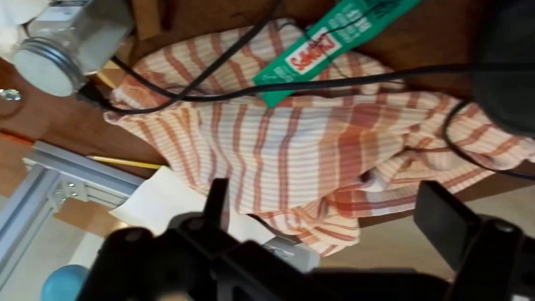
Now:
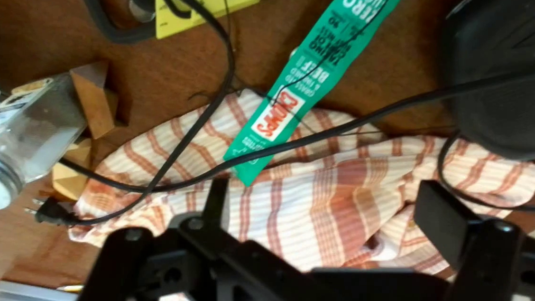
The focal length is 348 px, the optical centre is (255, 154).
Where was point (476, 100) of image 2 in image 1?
[496, 78]
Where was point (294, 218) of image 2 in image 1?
[304, 145]
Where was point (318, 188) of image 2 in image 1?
[332, 124]
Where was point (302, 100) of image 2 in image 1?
[339, 45]
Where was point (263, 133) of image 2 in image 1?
[295, 66]
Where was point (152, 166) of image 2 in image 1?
[187, 72]
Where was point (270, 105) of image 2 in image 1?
[307, 43]
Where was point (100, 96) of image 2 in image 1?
[151, 1]
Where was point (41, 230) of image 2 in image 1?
[76, 105]
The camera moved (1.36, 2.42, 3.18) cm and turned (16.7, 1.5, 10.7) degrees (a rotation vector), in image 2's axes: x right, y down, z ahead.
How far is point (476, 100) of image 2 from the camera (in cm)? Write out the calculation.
In image 1: (496, 78)
Lens distortion: small
With the camera's turn undone = (496, 78) rotated by (-16.7, -1.5, -10.7) degrees = (466, 140)
Shift in y = 140 - 100 = 40 px
Pixels from centre = 140 - 154 = -14 px
Depth = (focal length × move down - pixels from centre × move ahead) / shift = (348 × 2.42 - (-14) × 3.18) / 40 = (842.16 - (-44.52)) / 40 = 886.68 / 40 = 22.2 cm
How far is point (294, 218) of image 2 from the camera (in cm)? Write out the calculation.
In image 1: (304, 145)
Lens distortion: small
With the camera's turn undone = (304, 145) rotated by (-16.7, -1.5, -10.7) degrees = (303, 239)
Shift in y = 239 - 218 = 21 px
Pixels from centre = 239 - 154 = 85 px
Depth = (focal length × move down - pixels from centre × move ahead) / shift = (348 × 2.42 - 85 × 3.18) / 21 = (842.16 - 270.3) / 21 = 571.86 / 21 = 27.2 cm
